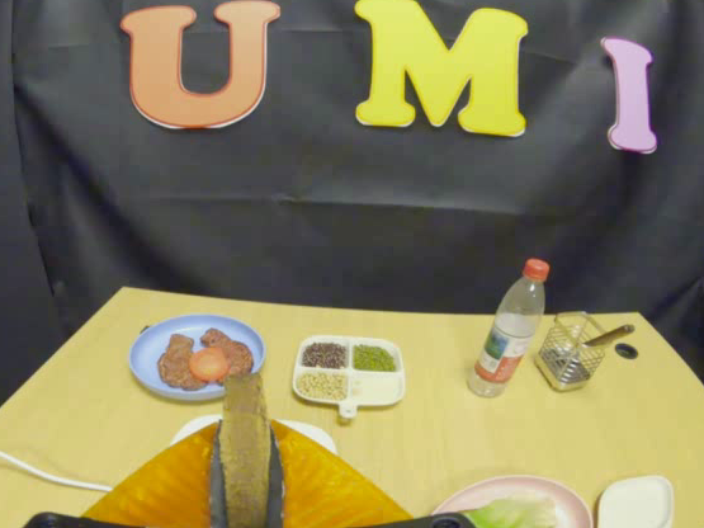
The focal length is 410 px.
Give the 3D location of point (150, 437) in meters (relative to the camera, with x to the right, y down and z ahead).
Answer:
(-0.229, 0.246, 0.407)

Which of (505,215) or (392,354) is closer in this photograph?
(392,354)

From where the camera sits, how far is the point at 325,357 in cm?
60.9

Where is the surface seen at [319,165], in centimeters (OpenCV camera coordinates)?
(-6.0, -22.0, 77.9)

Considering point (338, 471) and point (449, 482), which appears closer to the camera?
point (338, 471)

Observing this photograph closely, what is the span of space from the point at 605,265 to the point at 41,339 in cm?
139.2

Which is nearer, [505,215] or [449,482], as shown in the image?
[449,482]

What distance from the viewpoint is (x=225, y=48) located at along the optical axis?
0.65 metres

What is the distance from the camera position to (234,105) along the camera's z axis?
0.70m

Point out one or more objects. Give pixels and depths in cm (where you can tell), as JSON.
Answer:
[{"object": "pink plate", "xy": [568, 504]}, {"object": "white cable", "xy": [23, 466]}, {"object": "plastic bottle", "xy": [506, 333], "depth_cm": 52.4}, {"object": "small white dish", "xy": [636, 510]}, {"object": "wooden table", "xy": [72, 427], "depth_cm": 38.1}, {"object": "wire basket", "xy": [568, 354]}]

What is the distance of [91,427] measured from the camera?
1.287 ft

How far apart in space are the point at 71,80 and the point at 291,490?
0.86m

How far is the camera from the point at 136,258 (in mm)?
813

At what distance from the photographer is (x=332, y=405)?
0.53 metres

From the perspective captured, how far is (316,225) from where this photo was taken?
82.5 cm

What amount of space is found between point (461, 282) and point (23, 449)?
2.899 feet

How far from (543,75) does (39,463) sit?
44.84 inches

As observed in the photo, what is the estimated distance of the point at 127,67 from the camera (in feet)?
2.07
